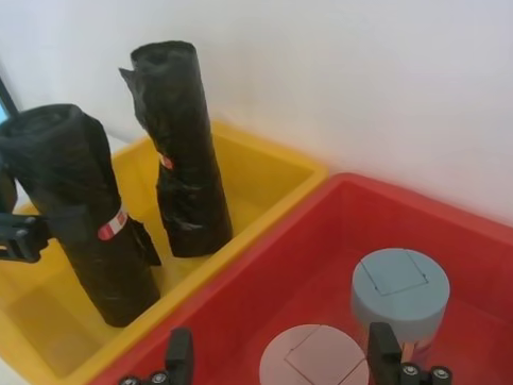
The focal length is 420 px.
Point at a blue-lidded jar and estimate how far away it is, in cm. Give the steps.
Position in the image: (400, 290)
Edges: (354, 272), (443, 313)
Span in the image = sqrt((443 - 354)^2 + (313 - 272)^2) = 98 px
Real span ≈ 4.9 cm
Distance from the camera = focal length * real span / span in the image = 420 * 4.9 / 98 = 21.0 cm
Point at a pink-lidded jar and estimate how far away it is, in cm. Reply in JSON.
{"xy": [313, 378], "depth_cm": 18.4}
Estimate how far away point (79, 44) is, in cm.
47.6
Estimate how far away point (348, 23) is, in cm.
26.6
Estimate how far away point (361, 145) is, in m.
0.32
